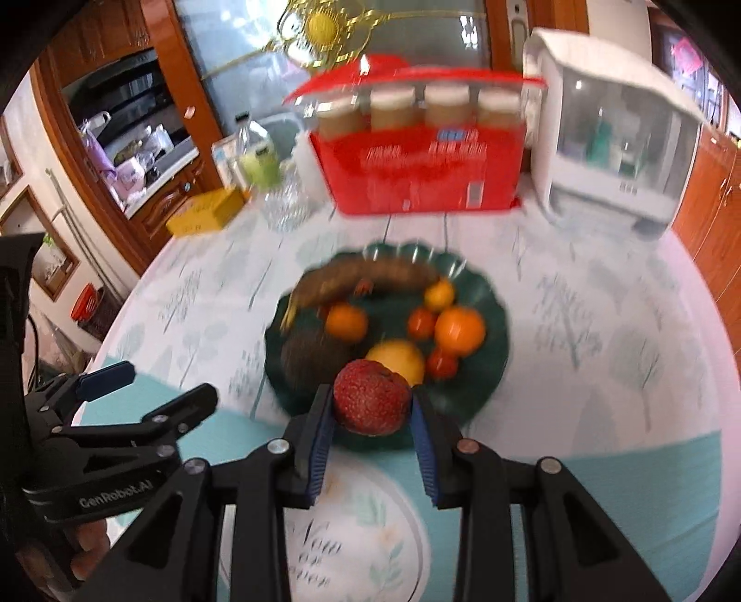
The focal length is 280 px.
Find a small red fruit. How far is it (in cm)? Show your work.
Position in the image: (371, 396)
Opposite edges: (333, 390), (409, 406)
Apparent size = √((409 - 333)² + (406 - 390)²) = 78 px
Actual size ≈ 3.1 cm
Depth = focal length × actual size / apparent size = 280 × 3.1 / 78 = 11.1 cm
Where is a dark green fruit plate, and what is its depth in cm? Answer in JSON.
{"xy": [461, 396], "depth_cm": 22.4}
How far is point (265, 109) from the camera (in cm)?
46.5
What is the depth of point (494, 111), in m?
0.247
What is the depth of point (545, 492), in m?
0.052
